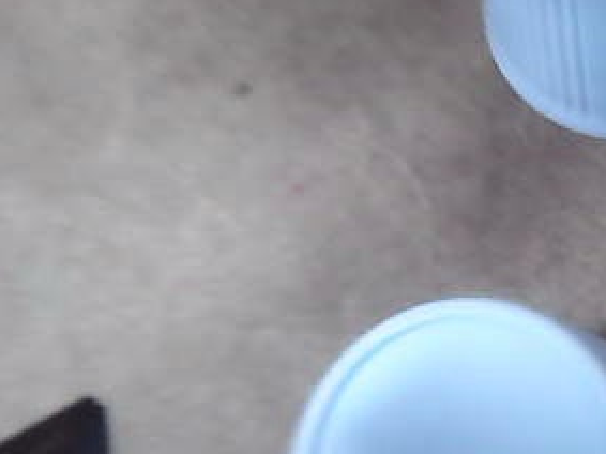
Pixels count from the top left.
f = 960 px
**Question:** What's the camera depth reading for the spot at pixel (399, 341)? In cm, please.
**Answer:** 16.0 cm

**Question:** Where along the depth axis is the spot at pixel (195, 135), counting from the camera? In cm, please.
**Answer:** 32.0 cm

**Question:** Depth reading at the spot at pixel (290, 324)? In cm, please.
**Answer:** 28.6 cm

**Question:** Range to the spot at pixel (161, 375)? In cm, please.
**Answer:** 29.7 cm

